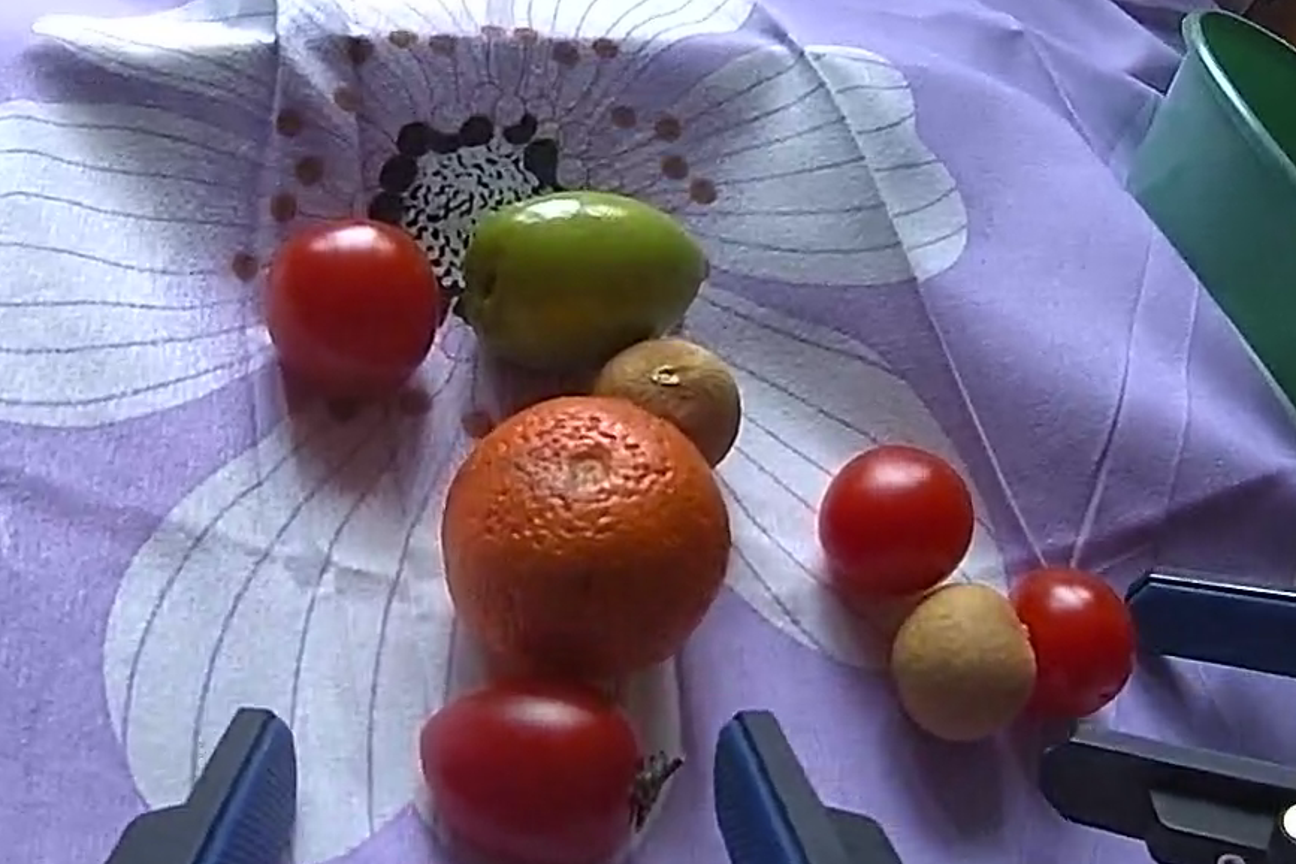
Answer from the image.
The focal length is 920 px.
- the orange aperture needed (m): 0.04
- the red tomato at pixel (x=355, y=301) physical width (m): 0.03
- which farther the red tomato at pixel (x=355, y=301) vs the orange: red tomato
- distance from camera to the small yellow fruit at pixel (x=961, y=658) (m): 0.13
